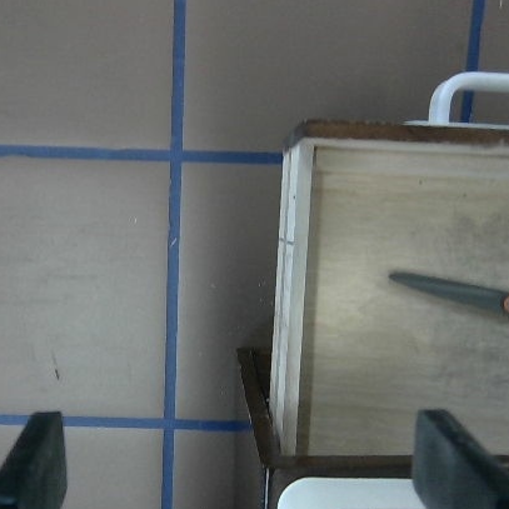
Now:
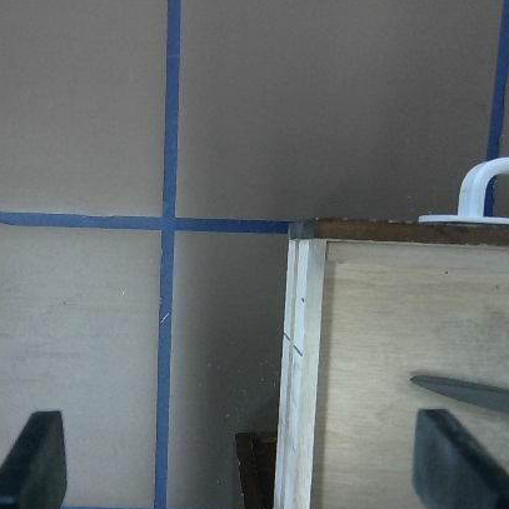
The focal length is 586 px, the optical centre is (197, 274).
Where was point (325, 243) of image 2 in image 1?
[313, 147]
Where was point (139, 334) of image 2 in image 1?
[150, 258]
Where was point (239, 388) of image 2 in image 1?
[240, 307]
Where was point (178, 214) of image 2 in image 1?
[185, 147]
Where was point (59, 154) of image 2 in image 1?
[77, 93]
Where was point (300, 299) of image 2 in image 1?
[292, 198]
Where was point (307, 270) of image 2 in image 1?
[297, 172]
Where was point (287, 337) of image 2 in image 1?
[281, 239]
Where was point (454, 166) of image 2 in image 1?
hidden
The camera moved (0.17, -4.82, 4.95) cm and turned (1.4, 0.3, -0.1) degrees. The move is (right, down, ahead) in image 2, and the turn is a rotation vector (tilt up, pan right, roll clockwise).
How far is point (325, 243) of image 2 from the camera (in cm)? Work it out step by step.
In image 1: (313, 147)
Lens distortion: small
With the camera's turn undone = (313, 147) rotated by (-1.4, -0.3, 0.1) degrees = (309, 162)
Shift in y = 162 - 243 = -81 px
Pixels from centre = 162 - 274 = -112 px
Depth = (focal length * move down - pixels from centre * move ahead) / shift = (586 * (-4.82) - (-112) * 4.95) / (-81) = (-2824.52 - (-554.4)) / (-81) = -2270.12 / (-81) = 28.0 cm
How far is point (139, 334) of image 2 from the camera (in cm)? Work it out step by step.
In image 1: (150, 258)
Lens distortion: small
With the camera's turn undone = (150, 258) rotated by (-1.4, -0.3, 0.1) degrees = (147, 272)
Shift in y = 272 - 334 = -62 px
Pixels from centre = 272 - 274 = -2 px
Depth = (focal length * move down - pixels from centre * move ahead) / shift = (586 * (-4.82) - (-2) * 4.95) / (-62) = (-2824.52 - (-9.9)) / (-62) = -2814.62 / (-62) = 45.4 cm
